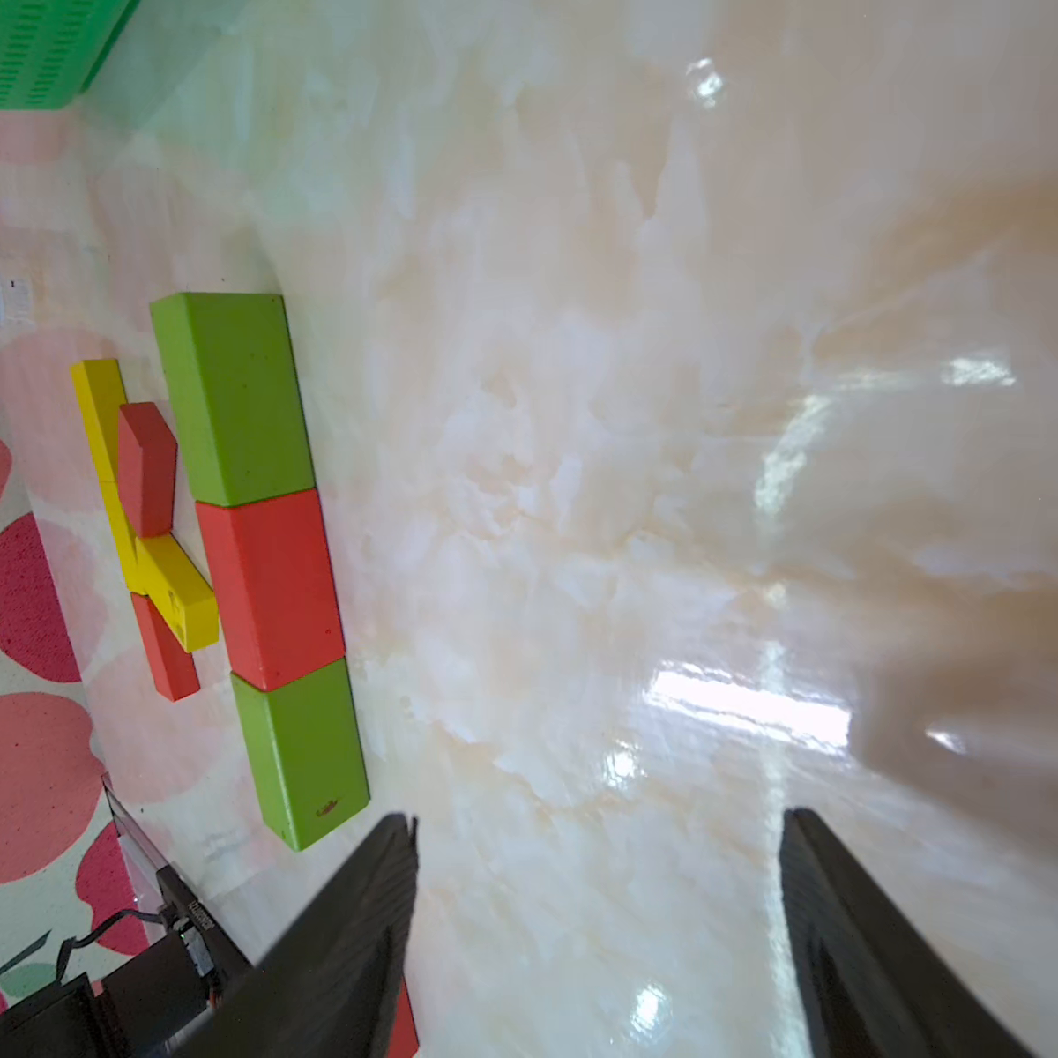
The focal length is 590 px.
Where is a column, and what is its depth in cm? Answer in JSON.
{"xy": [264, 567], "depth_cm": 19.5}
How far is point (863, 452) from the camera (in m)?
0.097
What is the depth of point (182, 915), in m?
0.484
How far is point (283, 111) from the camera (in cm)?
17.5
